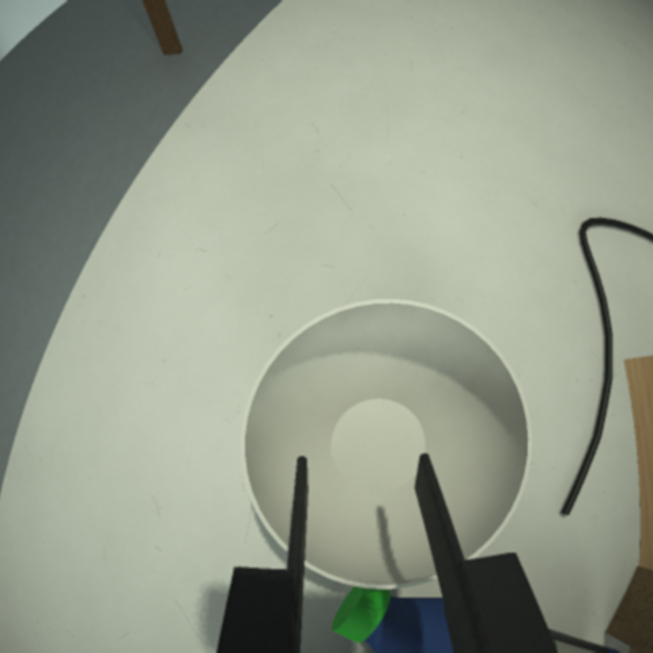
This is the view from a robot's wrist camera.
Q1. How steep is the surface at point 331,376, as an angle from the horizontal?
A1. roughly 48°

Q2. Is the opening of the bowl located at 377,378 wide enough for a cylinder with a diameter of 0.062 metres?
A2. yes

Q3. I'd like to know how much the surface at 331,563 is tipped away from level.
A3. roughly 84°

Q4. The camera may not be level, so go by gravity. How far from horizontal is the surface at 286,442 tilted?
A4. roughly 54°

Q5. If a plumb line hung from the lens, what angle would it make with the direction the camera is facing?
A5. roughly 19°

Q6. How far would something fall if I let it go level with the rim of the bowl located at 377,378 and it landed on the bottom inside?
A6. roughly 0.058 metres

